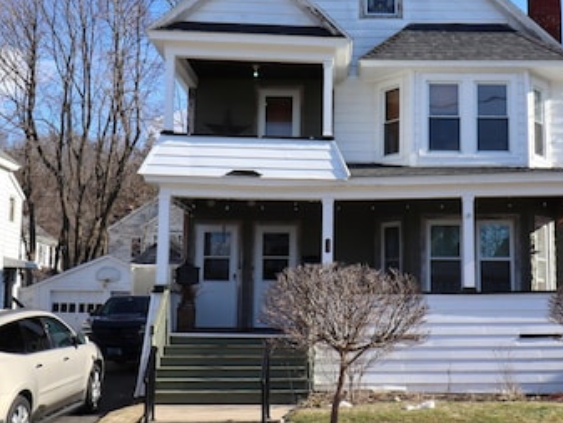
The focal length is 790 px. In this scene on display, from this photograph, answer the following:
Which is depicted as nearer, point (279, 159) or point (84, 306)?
point (279, 159)

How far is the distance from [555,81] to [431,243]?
4665 mm

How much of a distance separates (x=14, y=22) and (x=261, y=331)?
25.0 meters

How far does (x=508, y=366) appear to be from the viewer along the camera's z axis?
44.3 feet

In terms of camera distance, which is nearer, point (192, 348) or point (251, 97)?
point (192, 348)

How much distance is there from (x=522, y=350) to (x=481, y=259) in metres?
3.11

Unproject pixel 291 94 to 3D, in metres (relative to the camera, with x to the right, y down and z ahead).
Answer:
(0.23, -2.63, 17.80)

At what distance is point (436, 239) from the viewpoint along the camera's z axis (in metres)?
16.6

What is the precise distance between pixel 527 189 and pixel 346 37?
459 centimetres

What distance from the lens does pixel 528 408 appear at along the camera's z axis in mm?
11221

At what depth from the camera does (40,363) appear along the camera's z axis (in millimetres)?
10797

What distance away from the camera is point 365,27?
17.7m

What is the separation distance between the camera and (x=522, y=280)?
16.1 meters

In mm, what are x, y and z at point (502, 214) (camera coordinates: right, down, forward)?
(4637, 70, 16377)

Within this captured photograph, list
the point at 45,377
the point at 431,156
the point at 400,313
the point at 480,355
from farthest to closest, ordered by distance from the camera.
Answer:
the point at 431,156, the point at 480,355, the point at 45,377, the point at 400,313

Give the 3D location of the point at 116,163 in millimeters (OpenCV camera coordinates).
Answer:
(-7556, -2240, 37229)

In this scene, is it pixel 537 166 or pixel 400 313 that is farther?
pixel 537 166

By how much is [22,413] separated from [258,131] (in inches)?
359

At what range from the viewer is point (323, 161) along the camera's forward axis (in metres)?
15.3

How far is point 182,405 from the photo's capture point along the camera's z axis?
40.7 feet

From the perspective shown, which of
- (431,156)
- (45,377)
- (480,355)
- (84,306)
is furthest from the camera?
(84,306)

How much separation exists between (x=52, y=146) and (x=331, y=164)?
2585cm

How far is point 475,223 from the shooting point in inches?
649
